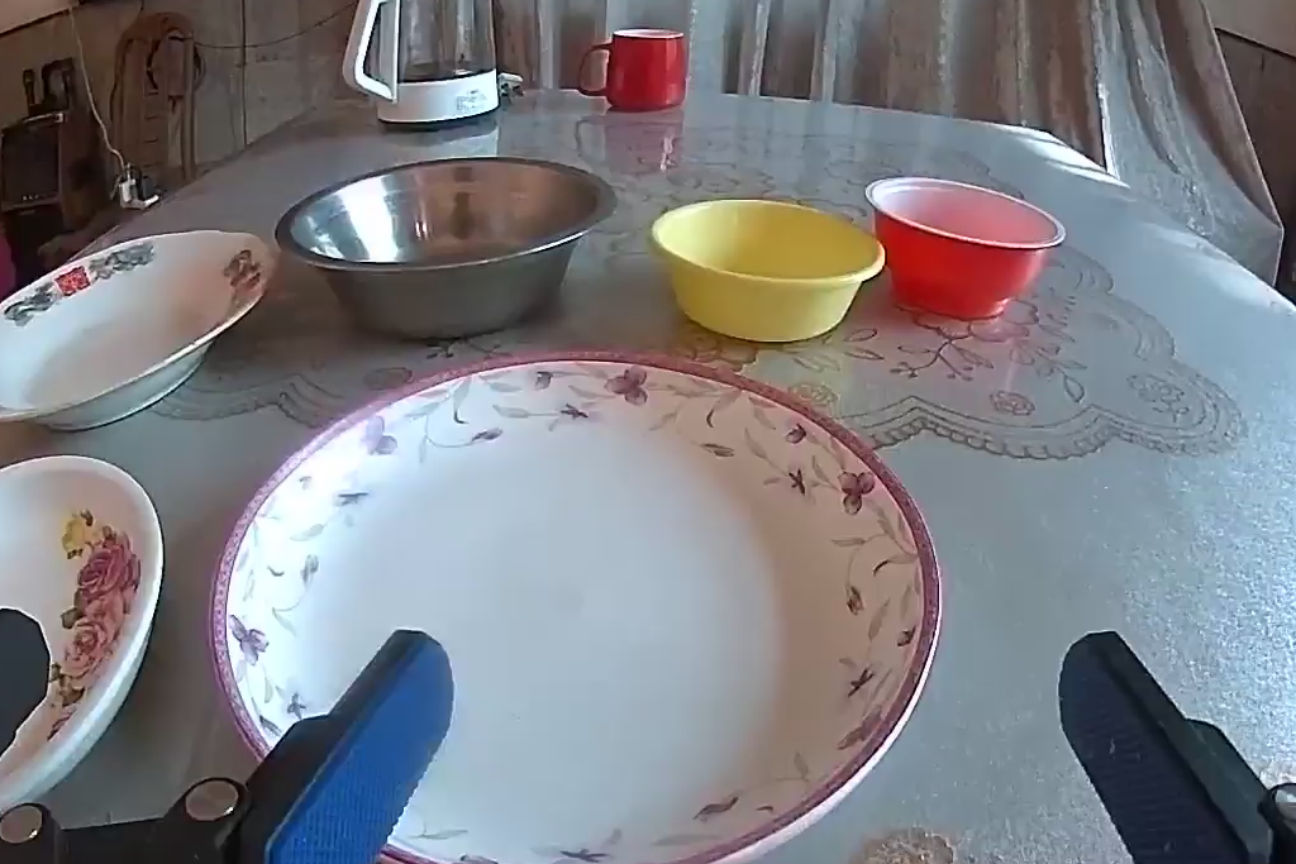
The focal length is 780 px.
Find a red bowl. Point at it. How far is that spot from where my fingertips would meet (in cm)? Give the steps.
Where the fingertips would meet: at (758, 626), depth ≈ 12.9 cm
Red bowl: at (963, 249), depth ≈ 37.8 cm
Ahead = object depth - fingertip depth = 37.8 - 12.9 = 24.9 cm
Right of the fingertips ≈ 10.6 cm
Down from the fingertips ≈ -11.9 cm
Straight-line distance = √(ahead² + right² + down²) = √(24.9² + 10.6² + (-11.9)²) = 29.6 cm
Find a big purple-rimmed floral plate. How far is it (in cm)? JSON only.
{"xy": [676, 591], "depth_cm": 22.6}
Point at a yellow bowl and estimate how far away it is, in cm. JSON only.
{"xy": [760, 249], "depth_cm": 42.0}
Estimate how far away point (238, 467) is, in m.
0.253
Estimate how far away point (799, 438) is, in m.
0.267
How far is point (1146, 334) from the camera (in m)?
0.427
